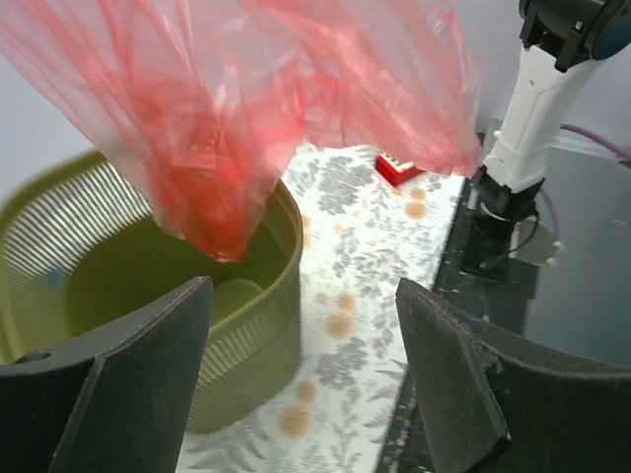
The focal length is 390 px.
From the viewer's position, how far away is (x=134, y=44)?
0.225 meters

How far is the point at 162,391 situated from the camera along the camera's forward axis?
0.327 feet

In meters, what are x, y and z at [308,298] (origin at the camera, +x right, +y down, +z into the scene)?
(0.001, 0.091, 0.606)

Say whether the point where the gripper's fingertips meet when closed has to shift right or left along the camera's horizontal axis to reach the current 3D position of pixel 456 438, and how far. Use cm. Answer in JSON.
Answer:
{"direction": "right", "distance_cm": 3.6}

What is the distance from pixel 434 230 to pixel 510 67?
13.98 inches

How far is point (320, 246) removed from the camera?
66.1 cm

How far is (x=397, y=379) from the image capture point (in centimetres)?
52.7

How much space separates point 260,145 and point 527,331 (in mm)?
496

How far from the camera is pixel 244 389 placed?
0.411 m

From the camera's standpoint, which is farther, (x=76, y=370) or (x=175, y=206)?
(x=175, y=206)

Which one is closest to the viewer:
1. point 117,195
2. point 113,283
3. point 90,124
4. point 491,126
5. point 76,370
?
point 76,370

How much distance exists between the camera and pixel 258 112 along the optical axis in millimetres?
260

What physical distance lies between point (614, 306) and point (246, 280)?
0.559 m

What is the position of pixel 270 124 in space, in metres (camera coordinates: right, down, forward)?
(-0.025, -0.079, 0.265)

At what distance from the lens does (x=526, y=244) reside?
62.5cm

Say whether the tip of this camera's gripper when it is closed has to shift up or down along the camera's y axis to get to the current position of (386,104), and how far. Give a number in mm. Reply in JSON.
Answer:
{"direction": "up", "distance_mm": 95}

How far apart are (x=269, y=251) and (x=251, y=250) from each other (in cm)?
7.3

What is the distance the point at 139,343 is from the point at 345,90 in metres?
0.192

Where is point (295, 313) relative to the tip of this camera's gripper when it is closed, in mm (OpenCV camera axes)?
(-11, 53, 224)

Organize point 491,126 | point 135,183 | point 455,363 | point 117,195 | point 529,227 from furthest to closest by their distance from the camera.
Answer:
point 491,126
point 529,227
point 117,195
point 135,183
point 455,363

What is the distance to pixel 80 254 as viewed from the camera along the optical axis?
16.89 inches

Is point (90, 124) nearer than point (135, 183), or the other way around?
point (90, 124)

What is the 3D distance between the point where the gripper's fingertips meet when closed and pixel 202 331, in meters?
0.041

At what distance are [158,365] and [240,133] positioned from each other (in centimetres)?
20.2

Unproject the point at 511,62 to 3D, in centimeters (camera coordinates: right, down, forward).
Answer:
(38.2, -33.3, 71.7)

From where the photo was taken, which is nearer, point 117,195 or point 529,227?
point 117,195

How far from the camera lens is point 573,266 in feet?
2.005
